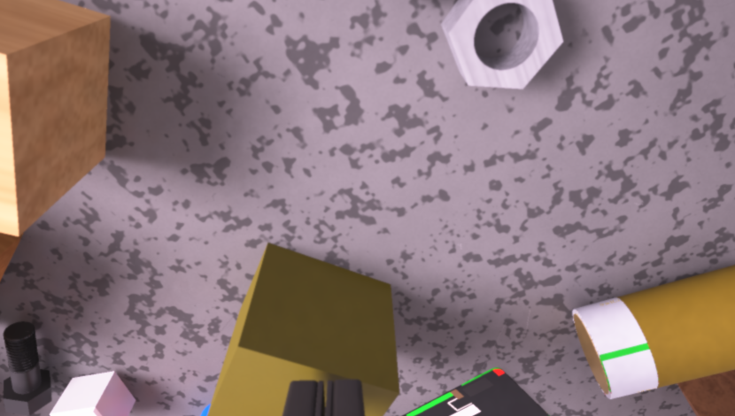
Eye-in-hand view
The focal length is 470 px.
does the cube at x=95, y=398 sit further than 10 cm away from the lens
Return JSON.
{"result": true}

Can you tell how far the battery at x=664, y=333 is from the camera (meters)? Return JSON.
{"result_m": 0.158}

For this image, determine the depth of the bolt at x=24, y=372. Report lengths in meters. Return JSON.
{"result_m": 0.185}

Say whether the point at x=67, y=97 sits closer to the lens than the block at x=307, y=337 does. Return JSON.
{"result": true}

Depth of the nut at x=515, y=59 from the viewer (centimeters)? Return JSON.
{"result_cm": 12.8}

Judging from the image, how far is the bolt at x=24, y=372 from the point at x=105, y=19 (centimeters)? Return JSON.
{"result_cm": 14.4}

